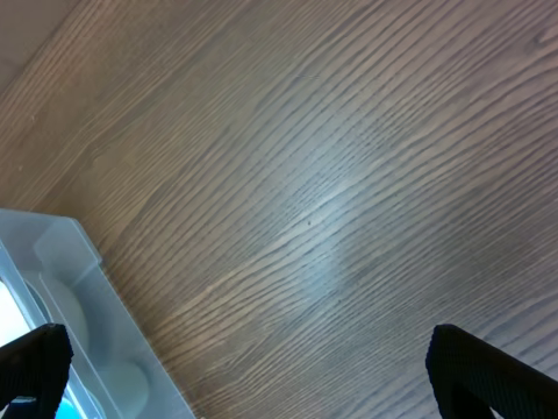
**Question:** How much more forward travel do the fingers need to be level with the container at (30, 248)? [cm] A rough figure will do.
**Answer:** The axial distance from the jaws to the container at (30, 248) is 25 centimeters.

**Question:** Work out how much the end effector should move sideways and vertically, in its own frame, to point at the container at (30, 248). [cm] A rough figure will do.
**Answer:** Aligning the claw with the container at (30, 248) in the gripper's frame takes 21 centimeters left and 12 centimeters down.

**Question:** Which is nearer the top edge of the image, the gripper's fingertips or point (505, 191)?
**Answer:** Point (505, 191) is closer to the top edge than the gripper's fingertips.

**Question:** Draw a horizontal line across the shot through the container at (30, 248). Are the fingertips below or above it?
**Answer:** In the shot, the fingertips are below the container at (30, 248).

